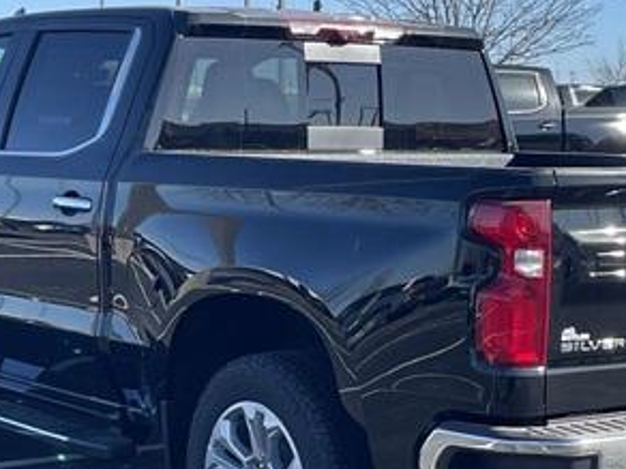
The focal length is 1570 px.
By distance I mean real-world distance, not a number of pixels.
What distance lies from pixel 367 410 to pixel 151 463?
280cm

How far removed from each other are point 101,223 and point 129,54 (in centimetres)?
67

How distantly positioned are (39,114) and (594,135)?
11.5 meters

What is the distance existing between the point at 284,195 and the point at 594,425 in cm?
124

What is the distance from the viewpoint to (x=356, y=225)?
15.3 feet

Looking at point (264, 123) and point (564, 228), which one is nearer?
point (564, 228)

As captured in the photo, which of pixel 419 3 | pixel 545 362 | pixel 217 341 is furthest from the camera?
pixel 419 3

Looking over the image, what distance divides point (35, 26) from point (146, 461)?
2.08 meters

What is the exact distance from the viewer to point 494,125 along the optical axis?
22.5ft

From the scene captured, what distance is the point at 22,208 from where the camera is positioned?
608 centimetres

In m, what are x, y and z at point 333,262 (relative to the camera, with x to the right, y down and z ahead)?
(0.06, 0.08, 4.70)

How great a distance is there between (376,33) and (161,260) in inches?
62.1

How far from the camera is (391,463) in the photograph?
4542mm

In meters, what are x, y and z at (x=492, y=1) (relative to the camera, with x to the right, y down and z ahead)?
(3.31, -4.31, 29.08)

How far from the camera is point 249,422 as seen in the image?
5051 millimetres

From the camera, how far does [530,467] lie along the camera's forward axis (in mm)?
4223

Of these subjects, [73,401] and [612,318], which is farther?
[73,401]

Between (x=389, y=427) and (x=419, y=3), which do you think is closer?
(x=389, y=427)

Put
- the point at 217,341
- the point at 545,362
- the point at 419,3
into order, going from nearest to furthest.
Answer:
the point at 545,362 → the point at 217,341 → the point at 419,3

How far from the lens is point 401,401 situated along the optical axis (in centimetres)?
449

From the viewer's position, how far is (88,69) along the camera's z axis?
609 cm

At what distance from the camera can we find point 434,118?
6.66 meters

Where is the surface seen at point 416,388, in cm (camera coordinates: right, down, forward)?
(30, 44, 445)
